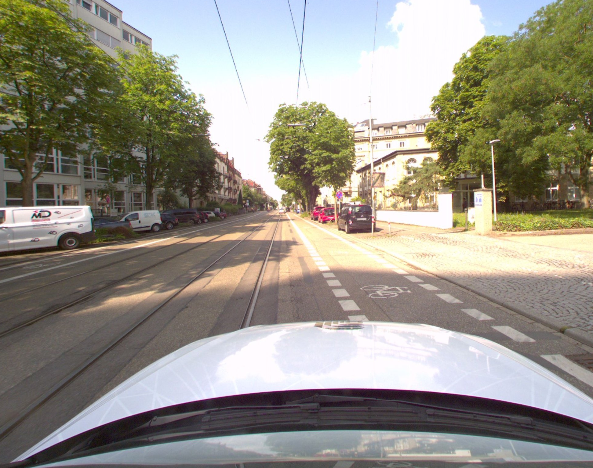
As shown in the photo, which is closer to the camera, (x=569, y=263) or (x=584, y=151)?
(x=569, y=263)

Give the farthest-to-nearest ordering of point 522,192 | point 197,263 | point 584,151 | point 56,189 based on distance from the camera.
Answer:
point 56,189, point 522,192, point 584,151, point 197,263

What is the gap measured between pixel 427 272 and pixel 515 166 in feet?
52.4

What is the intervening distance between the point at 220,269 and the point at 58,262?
6.34 metres

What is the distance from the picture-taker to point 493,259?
7742 mm

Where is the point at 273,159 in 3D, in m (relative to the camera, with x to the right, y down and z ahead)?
(-2.82, -9.70, 38.87)

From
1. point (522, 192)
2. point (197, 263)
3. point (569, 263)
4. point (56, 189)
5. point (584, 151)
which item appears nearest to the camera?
point (569, 263)

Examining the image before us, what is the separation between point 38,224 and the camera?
14.0 m

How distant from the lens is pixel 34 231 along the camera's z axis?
14.0 m

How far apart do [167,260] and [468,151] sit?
2063 cm

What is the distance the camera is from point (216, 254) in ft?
35.0

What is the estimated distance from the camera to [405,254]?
30.8ft

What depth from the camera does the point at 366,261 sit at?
334 inches

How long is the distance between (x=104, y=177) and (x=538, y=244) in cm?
4109

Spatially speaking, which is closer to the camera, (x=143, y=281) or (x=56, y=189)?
(x=143, y=281)

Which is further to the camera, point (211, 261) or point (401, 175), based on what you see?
point (401, 175)

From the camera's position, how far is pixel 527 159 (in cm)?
1486

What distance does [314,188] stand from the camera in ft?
140

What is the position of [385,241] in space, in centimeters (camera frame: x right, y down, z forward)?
(404, 32, 1294)

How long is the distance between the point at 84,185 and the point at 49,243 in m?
19.4

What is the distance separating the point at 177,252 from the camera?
11.7 meters

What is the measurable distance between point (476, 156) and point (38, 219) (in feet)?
80.9

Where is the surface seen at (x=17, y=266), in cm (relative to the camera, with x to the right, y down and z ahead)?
(-832, 92, 1032)
